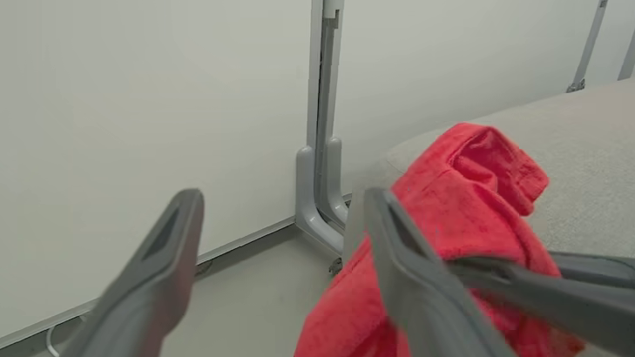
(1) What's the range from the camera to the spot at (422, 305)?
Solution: Maybe 0.070 metres.
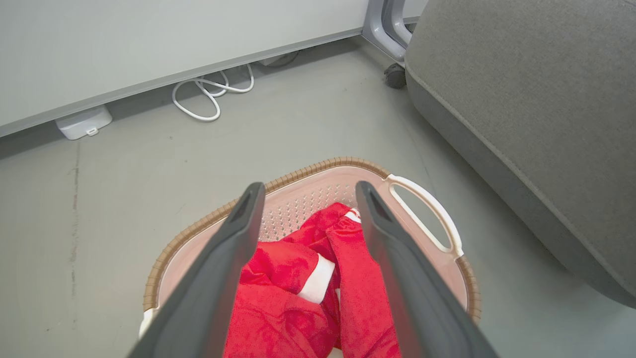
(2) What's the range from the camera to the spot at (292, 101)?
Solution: Maybe 0.587 metres.
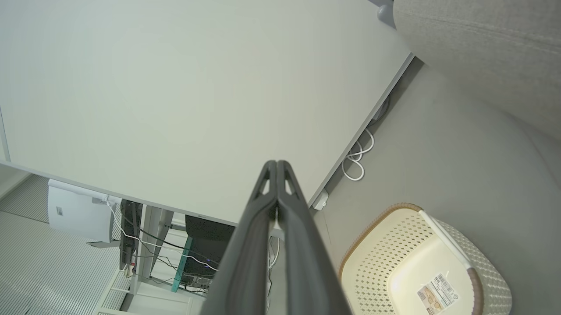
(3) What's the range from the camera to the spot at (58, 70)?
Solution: Maybe 0.589 metres.
